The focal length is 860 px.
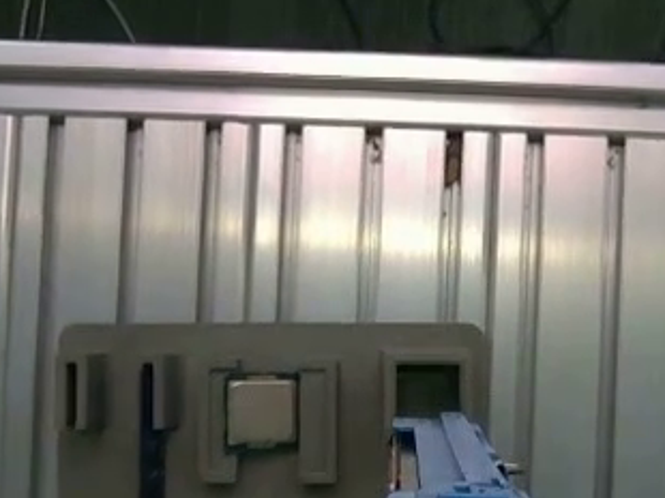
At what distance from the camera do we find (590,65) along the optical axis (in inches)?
16.63

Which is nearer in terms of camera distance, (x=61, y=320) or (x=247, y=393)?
(x=247, y=393)

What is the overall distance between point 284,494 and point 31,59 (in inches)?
9.92

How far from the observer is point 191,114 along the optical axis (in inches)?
17.37

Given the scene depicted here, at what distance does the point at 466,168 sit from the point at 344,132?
63mm

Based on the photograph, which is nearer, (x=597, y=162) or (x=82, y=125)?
(x=597, y=162)

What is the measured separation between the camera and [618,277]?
0.41m

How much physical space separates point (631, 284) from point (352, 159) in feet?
0.50

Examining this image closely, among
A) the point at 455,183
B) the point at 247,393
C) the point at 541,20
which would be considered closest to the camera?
the point at 247,393

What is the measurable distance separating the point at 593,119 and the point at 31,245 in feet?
0.94

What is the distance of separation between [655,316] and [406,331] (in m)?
0.12

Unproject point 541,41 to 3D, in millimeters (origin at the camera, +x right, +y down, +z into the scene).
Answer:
(315, -308, 1284)

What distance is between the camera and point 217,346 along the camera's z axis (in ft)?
1.36

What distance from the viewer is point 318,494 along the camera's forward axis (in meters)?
0.40

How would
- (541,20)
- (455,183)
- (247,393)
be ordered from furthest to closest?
(541,20) → (455,183) → (247,393)

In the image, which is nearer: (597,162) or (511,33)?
(597,162)

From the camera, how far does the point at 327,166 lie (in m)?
0.43

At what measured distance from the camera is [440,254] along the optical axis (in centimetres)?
42.1

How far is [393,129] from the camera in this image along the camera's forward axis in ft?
1.41

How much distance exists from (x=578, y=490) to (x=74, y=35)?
117.3 centimetres

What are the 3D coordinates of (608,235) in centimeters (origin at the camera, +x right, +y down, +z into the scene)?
(13.7, -0.7, 41.7)

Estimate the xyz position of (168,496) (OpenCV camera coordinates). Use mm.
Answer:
(-79, 120, 411)

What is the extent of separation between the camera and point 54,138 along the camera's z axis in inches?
17.75
